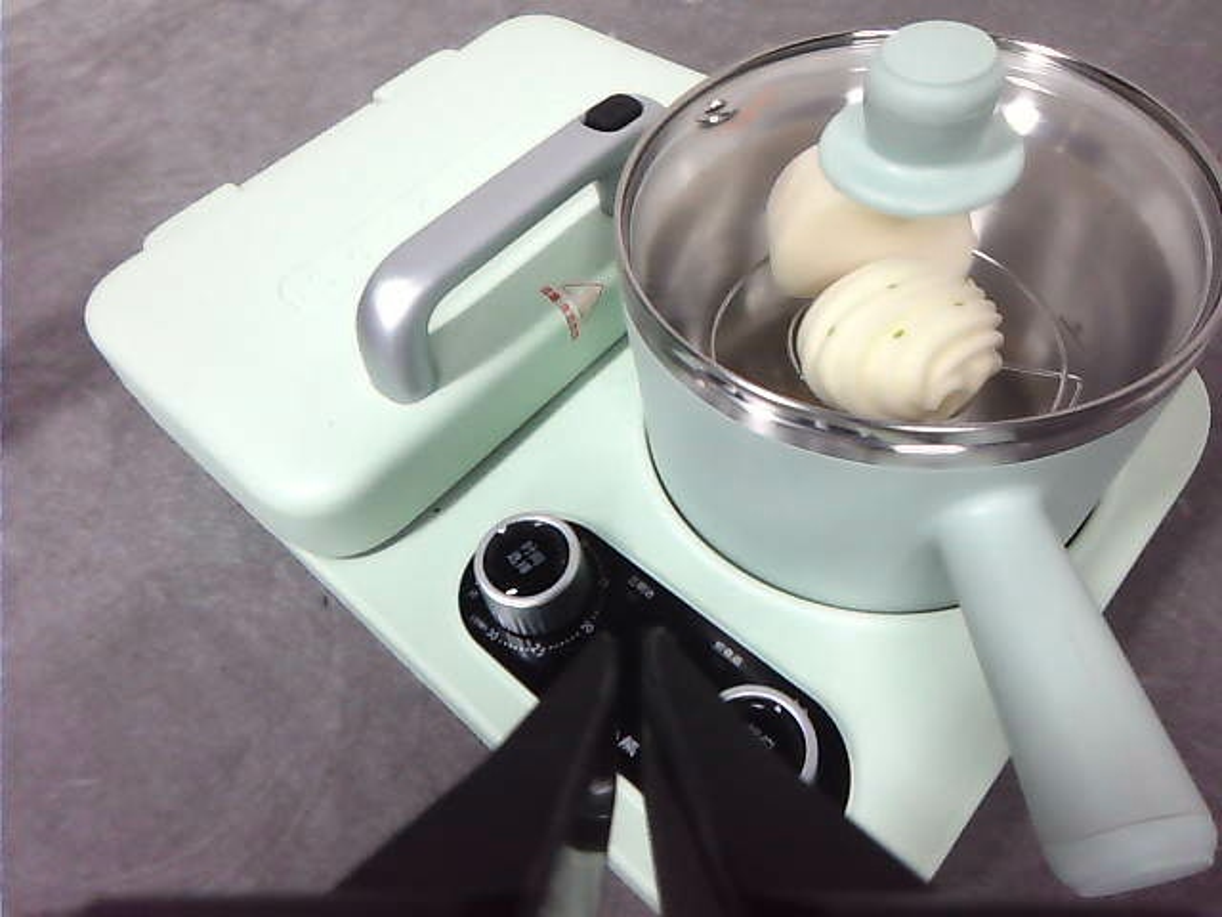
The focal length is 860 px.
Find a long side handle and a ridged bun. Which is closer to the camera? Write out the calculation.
Long side handle: pixel (1060, 690), depth ≈ 17.8 cm
Ridged bun: pixel (898, 342), depth ≈ 23.9 cm
Comparison: 17.8 < 23.9
Answer: long side handle
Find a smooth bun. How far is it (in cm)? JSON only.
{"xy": [825, 228], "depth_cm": 26.8}
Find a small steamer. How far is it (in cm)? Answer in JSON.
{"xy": [898, 440], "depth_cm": 19.3}
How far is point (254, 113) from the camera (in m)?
0.549
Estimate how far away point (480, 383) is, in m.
0.287
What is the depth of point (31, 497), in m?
0.386
